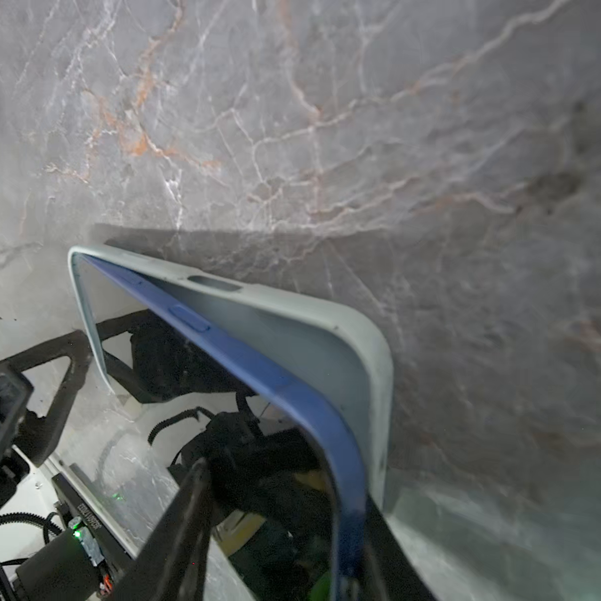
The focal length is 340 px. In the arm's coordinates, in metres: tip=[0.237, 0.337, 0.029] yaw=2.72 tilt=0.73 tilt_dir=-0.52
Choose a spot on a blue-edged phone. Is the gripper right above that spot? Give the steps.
Blue-edged phone: at (347, 545)
Spot straight below the gripper: (268, 482)
Offset right in the image ≈ 0.027 m
Offset up in the image ≈ 0.010 m, ignoring height (the point only appears below the landing spot because of the viewpoint)
Image right, in the arm's axes = (cos(yaw), sin(yaw)) = (cos(2.72), sin(2.72)) = (-0.912, 0.409)
Image up, in the arm's axes = (-sin(yaw), cos(yaw)) = (-0.409, -0.912)
Move = offset right × image right + offset up × image up = 0.027 × (-0.912, 0.409) + 0.010 × (-0.409, -0.912) = (-0.029, 0.002) m
New position = tip + move = (0.237, 0.337) + (-0.029, 0.002) = (0.208, 0.339) m
Length of the move = √((-0.029)² + 0.002²) = 0.029 m
Lined up (within 0.02 m)? 0.029 ≥ 0.02, so no
